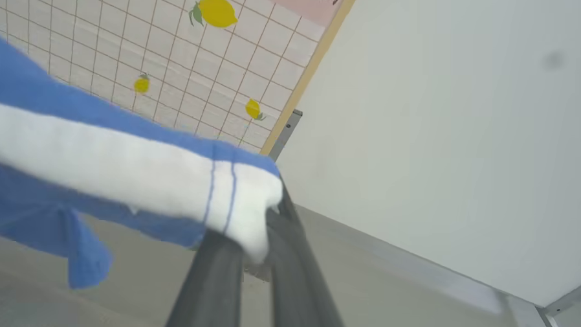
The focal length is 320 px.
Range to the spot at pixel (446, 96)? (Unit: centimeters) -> 77.3 centimeters
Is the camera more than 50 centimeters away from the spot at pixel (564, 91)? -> yes
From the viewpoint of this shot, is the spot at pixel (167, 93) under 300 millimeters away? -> no
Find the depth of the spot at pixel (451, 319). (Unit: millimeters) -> 1071 millimeters
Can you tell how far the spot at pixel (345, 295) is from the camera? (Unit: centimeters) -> 94.3 centimeters
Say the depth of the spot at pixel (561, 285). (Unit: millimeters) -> 1127 millimeters
